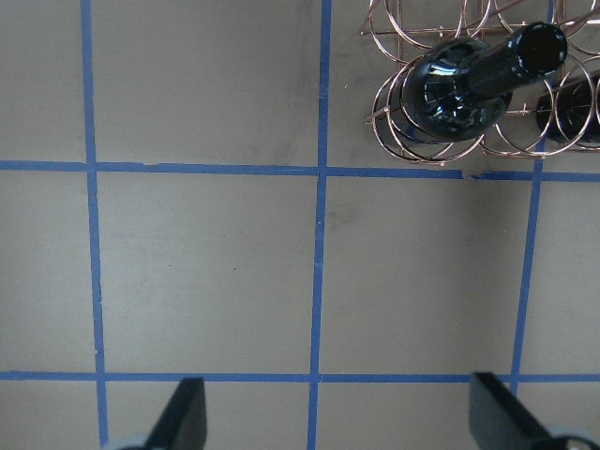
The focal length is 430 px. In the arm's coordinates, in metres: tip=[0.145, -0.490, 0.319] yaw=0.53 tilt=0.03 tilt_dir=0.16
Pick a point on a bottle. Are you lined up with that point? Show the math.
Bottle: at (455, 94)
Spot straight below the gripper: (306, 247)
Offset right in the picture: about 0.094 m
Offset up in the picture: about 0.129 m
Picture right, in the arm's axes = (cos(yaw), sin(yaw)) = (cos(0.53), sin(0.53)) = (0.863, 0.506)
Picture up, in the arm's axes = (-sin(yaw), cos(yaw)) = (-0.506, 0.863)
Move = offset right * picture right + offset up * picture up = 0.094 * (0.863, 0.506) + 0.129 * (-0.506, 0.863) = (0.016, 0.159) m
Goal = tip + move = (0.145, -0.490) + (0.016, 0.159) = (0.161, -0.331) m
Length of the move = sqrt(0.016^2 + 0.159^2) = 0.160 m
Lined up (within 0.02 m)? 0.160 >= 0.02, so no
